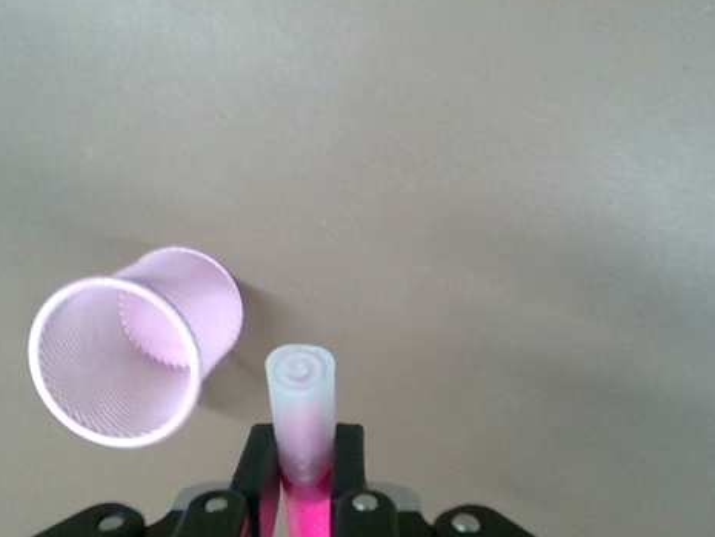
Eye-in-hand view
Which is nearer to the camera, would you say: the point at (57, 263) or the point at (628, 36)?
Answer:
The closer one is the point at (628, 36).
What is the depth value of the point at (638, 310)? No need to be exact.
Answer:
Roughly 370 millimeters.
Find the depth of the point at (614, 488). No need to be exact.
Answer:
About 398 millimeters.
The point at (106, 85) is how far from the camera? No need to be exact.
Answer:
It's about 359 millimeters away.
